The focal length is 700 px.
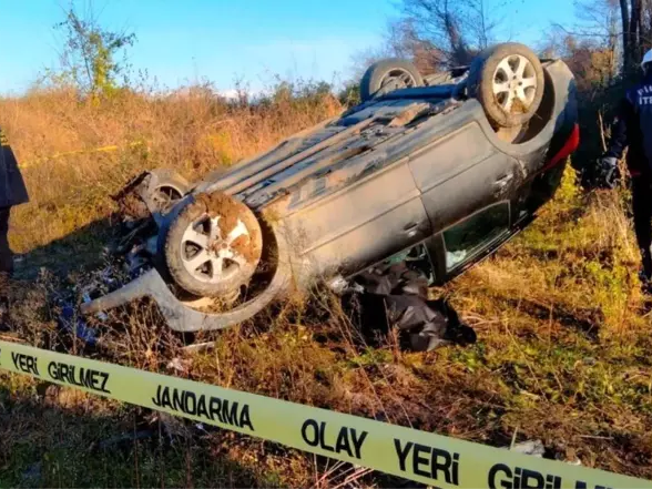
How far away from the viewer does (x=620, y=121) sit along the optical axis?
521 centimetres

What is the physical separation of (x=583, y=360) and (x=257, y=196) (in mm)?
2140

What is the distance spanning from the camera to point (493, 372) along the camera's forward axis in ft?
13.1

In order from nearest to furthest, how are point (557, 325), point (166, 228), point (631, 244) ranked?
point (166, 228)
point (557, 325)
point (631, 244)

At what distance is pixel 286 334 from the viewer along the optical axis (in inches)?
166

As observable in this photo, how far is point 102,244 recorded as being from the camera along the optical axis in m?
8.11

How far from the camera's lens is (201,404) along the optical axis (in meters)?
2.44

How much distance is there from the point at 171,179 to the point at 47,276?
1.21 metres

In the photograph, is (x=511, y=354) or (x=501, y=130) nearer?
(x=511, y=354)

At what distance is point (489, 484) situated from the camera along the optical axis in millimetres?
1781

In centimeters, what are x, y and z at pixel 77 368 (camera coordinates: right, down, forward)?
(-104, 52, 291)

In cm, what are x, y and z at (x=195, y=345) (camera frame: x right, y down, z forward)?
(-76, 59, 407)

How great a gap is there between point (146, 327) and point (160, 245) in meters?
0.47

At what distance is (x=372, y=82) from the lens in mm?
6075

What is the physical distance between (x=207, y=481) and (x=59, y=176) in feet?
25.8

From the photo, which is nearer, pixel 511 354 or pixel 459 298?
pixel 511 354

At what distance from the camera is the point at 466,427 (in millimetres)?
3323

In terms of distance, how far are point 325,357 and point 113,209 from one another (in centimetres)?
506

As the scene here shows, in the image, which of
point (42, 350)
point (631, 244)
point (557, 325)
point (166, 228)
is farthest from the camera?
point (631, 244)

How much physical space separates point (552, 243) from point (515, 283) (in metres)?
1.19

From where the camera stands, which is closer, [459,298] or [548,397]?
[548,397]

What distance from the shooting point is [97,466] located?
10.4 feet

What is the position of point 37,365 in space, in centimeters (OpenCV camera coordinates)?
(-127, 53, 306)
